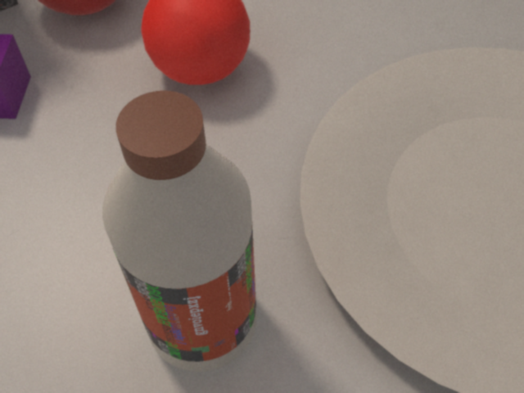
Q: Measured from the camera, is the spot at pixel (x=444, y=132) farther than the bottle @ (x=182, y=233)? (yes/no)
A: Yes
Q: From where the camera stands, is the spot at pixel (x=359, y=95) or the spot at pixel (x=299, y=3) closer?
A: The spot at pixel (x=359, y=95)
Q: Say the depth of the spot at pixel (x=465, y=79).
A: 44.5cm
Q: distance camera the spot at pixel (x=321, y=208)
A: 38.6cm
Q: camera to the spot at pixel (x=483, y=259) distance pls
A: 37.6cm
